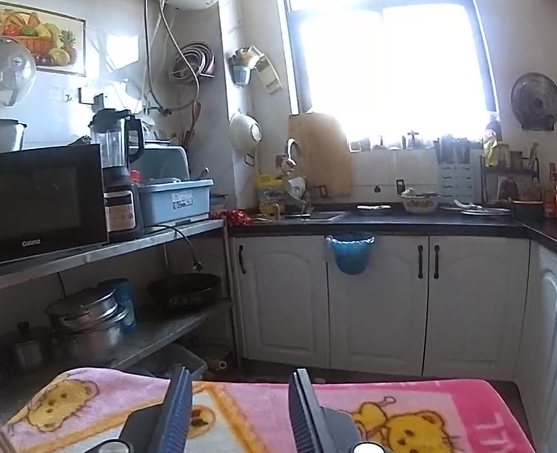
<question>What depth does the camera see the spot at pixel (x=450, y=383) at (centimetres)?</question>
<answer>54.9 centimetres</answer>
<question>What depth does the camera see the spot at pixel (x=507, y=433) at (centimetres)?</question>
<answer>38.9 centimetres</answer>
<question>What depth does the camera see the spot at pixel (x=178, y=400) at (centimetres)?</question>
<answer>9.2 centimetres</answer>
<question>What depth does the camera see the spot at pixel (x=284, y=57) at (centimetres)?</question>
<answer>206.0 centimetres</answer>
